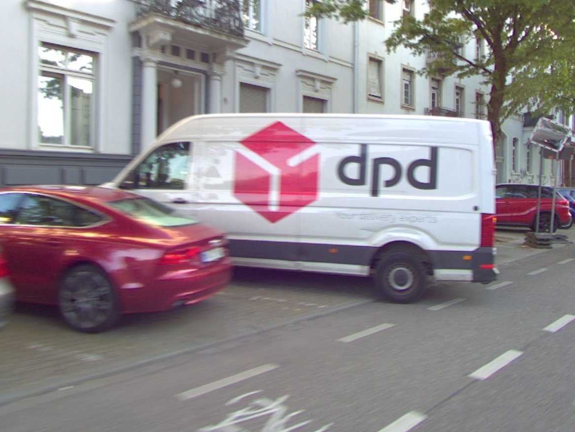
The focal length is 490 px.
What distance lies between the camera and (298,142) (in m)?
7.19

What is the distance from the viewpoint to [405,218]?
273 inches

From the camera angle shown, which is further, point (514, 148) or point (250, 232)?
point (514, 148)

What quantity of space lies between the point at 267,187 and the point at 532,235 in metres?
9.77

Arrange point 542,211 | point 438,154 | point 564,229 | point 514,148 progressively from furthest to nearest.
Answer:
point 514,148 → point 564,229 → point 542,211 → point 438,154

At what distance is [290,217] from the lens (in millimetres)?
7140

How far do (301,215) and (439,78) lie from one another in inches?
730

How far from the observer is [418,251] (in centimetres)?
718

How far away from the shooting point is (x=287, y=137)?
720cm

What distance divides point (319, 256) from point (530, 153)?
29624 millimetres

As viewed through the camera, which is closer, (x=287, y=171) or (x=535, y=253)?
(x=287, y=171)

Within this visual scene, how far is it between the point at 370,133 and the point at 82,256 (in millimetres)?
4162

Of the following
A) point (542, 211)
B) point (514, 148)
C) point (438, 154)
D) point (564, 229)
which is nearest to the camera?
point (438, 154)

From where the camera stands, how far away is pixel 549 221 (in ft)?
53.6

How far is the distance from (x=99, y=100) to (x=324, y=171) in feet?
20.9

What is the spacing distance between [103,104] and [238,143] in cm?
515

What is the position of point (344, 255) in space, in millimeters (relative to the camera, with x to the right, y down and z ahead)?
(795, 532, 7074)

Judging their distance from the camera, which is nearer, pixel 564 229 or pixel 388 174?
pixel 388 174

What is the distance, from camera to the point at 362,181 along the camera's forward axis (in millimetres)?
6972

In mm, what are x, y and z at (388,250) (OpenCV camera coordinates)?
(1441, 473, 7243)

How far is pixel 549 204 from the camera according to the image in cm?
1636

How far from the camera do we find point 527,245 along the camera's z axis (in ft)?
43.9

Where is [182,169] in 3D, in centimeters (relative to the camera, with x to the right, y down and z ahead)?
(-158, -67, 730)
